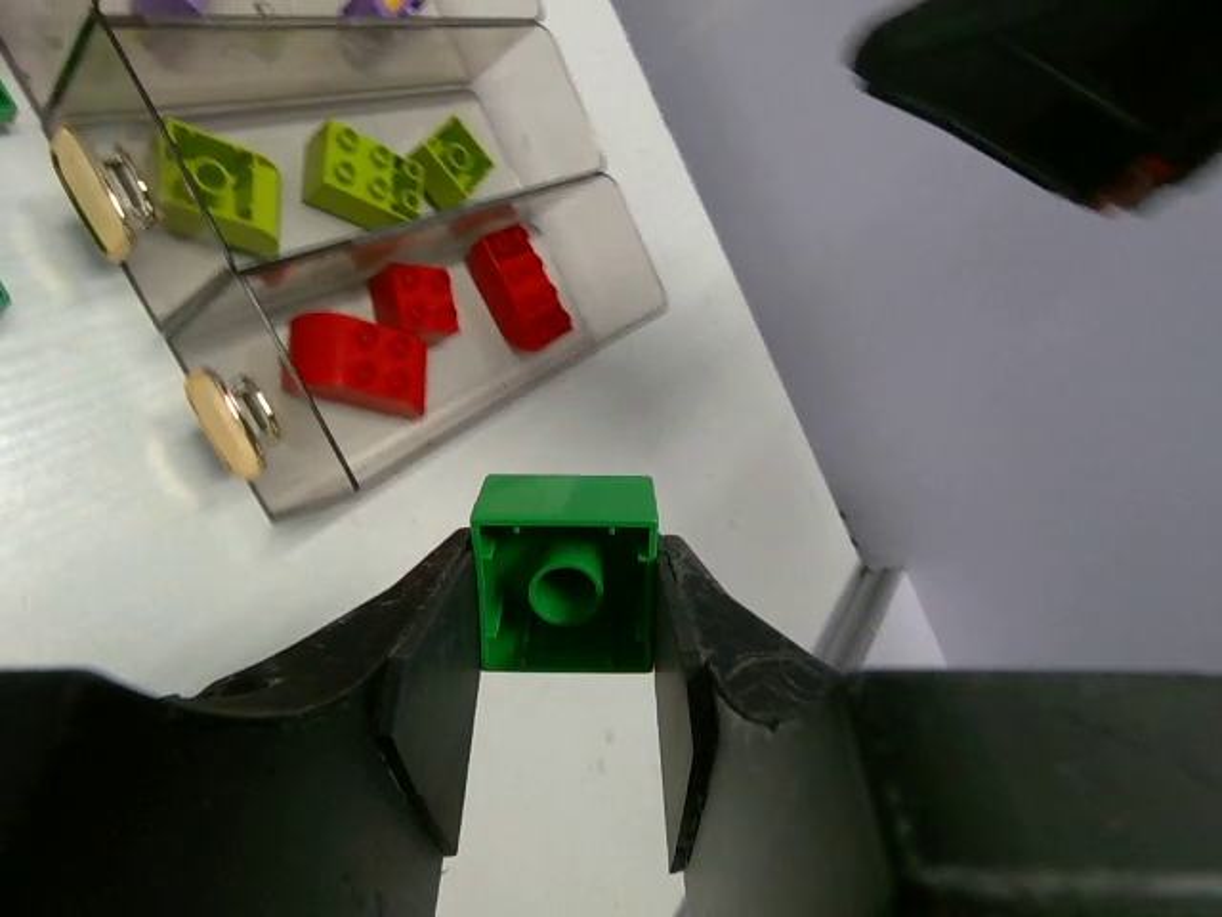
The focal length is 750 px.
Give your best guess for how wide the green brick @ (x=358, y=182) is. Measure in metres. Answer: 0.036 m.
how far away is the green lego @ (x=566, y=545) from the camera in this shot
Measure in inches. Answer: 5.2 in.
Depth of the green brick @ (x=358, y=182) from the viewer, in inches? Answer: 12.7 in.
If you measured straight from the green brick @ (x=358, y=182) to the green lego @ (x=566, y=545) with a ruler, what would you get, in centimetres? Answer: 25.3 cm.
